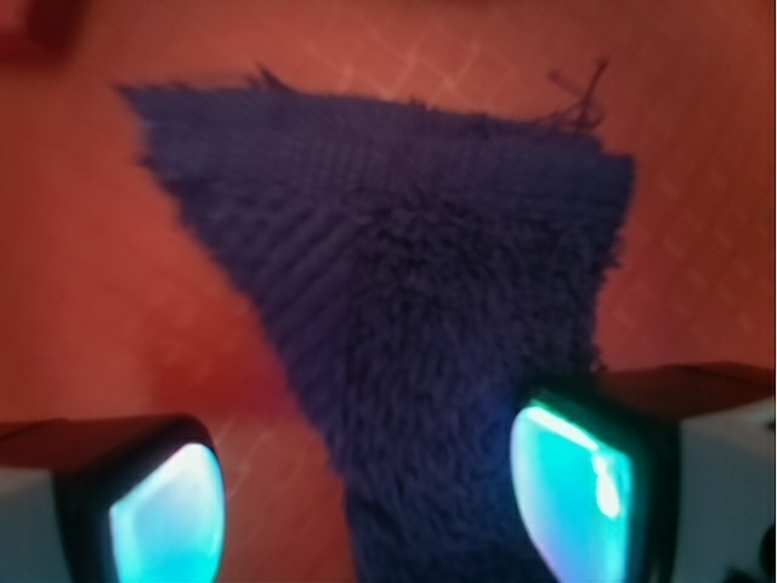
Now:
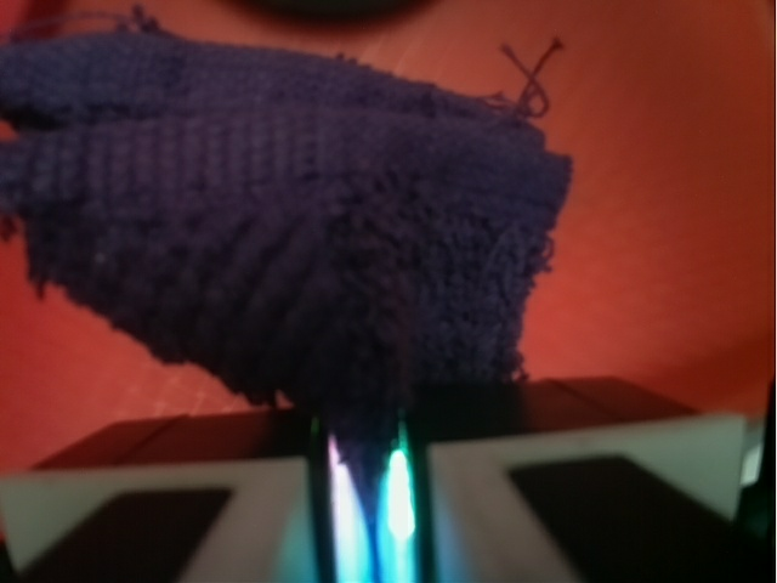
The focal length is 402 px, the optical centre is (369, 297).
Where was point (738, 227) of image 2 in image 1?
out of view
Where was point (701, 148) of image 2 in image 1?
out of view
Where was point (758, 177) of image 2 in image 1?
out of view
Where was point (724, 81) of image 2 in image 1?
out of view
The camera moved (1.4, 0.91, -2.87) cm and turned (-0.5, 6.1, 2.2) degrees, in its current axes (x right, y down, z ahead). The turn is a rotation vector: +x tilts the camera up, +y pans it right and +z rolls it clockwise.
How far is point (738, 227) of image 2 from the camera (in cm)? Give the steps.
Match in image 1: out of view, so can't triangulate
Depth by eye ≈ 12.6 cm
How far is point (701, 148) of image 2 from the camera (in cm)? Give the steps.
Match in image 1: out of view, so can't triangulate
Depth by eye ≈ 12.1 cm
